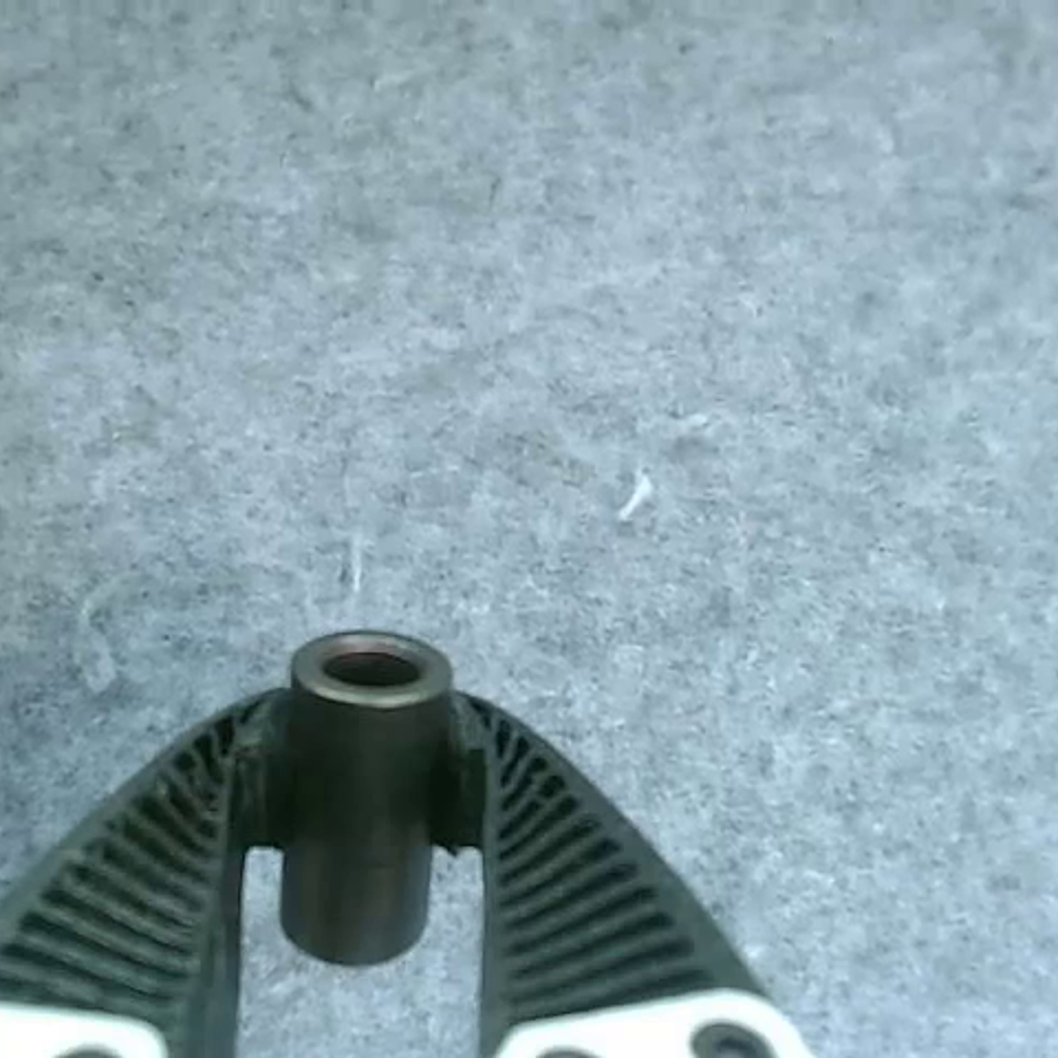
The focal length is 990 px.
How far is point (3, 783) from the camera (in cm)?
19.3
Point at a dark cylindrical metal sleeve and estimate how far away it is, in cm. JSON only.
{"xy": [366, 721], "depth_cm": 10.9}
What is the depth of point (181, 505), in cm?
20.7
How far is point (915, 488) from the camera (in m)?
0.204
